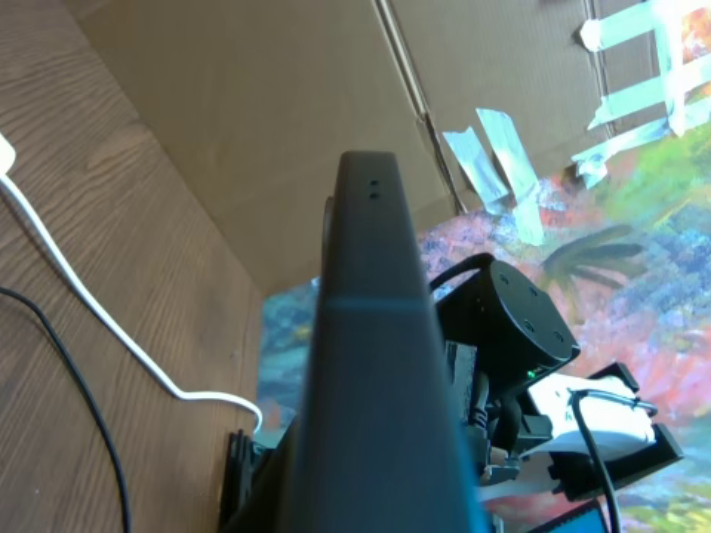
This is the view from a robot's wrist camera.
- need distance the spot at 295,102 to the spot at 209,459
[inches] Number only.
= 22.7
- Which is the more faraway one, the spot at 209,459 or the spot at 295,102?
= spot at 295,102
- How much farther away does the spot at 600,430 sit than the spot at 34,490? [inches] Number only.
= 2.9
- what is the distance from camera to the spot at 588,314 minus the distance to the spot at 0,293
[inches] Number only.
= 30.9
